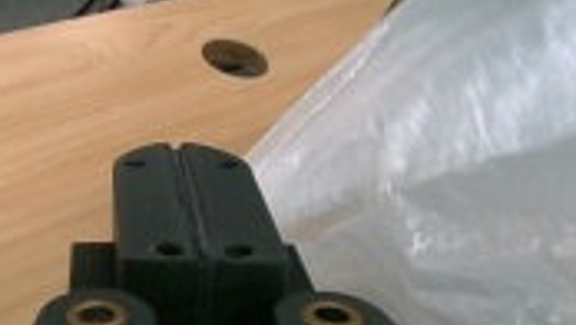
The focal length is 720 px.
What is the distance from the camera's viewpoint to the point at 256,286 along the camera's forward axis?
0.086 m

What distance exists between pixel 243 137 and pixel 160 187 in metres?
0.351

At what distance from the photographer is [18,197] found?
351mm

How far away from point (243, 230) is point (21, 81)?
373 mm

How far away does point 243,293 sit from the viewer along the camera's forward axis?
8.6 cm

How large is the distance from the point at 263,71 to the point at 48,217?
223mm

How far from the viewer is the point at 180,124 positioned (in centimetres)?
44.4

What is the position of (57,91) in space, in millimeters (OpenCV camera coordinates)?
(-141, -45, 431)

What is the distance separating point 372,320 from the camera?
7.9cm

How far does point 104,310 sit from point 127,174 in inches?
1.45

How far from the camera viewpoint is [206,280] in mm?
85

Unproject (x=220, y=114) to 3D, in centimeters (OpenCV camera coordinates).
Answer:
(-4.4, -3.0, 46.5)

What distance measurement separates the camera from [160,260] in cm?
8.4

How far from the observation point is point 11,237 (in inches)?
12.96

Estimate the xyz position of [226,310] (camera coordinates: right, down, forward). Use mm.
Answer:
(-7, 18, 86)

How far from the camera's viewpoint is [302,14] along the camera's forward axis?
0.609 m

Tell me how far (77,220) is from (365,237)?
23.6cm
